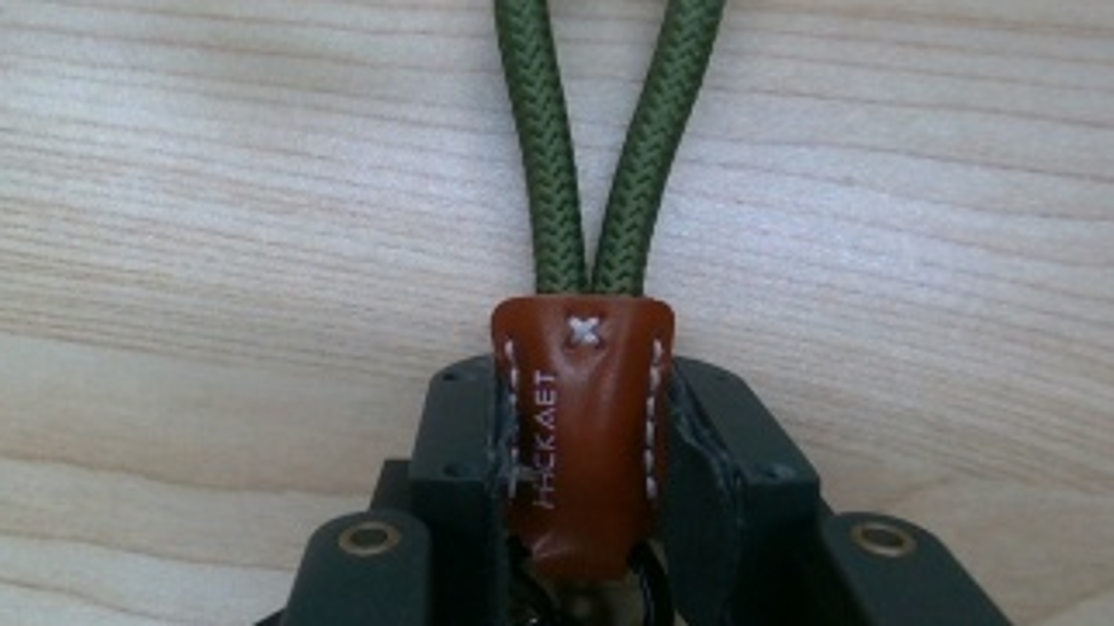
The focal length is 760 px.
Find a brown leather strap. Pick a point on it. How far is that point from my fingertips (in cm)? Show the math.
Where the fingertips would meet: pixel (580, 423), depth ≈ 11.2 cm
Brown leather strap: pixel (579, 344), depth ≈ 8.5 cm
Ahead = object depth − fingertip depth = 8.5 − 11.2 = -2.7 cm
Right of the fingertips ≈ -0.2 cm
Down from the fingertips ≈ -1.1 cm
Total distance = √(ahead² + right² + down²) = √((-2.7)² + (-0.2)² + (-1.1)²) = 2.9 cm
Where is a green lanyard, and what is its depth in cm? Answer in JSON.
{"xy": [544, 95], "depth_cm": 8.7}
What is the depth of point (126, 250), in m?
0.114
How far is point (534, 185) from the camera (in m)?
0.088
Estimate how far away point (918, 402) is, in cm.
10.9
